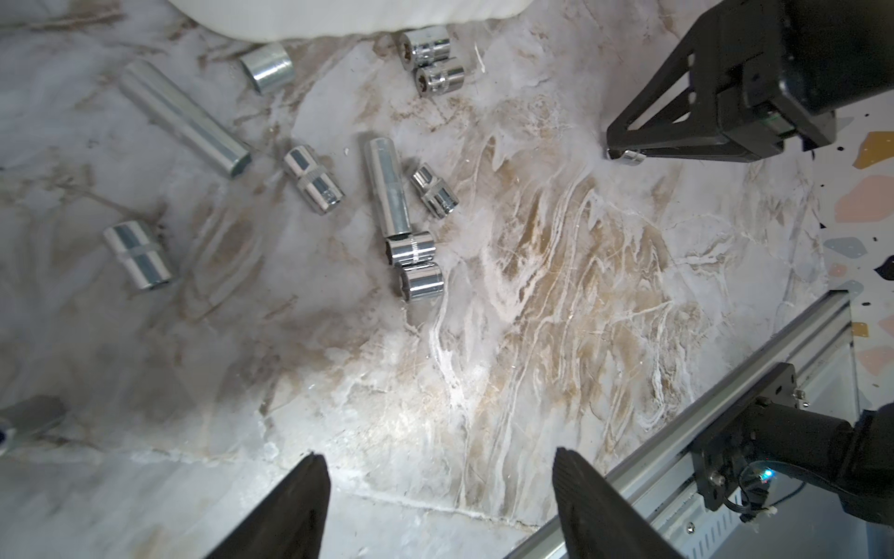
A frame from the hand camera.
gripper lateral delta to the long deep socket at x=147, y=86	11.8 centimetres left.
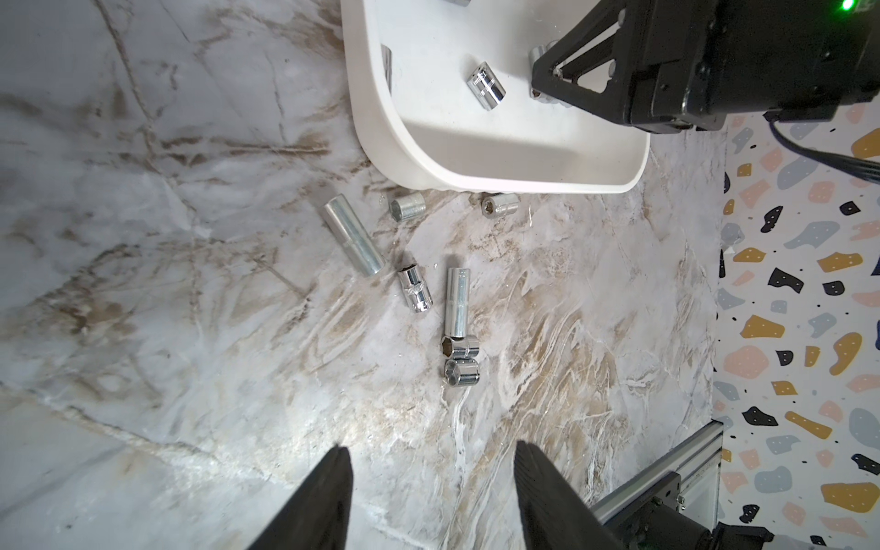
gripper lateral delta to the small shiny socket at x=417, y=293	1.2 centimetres left.
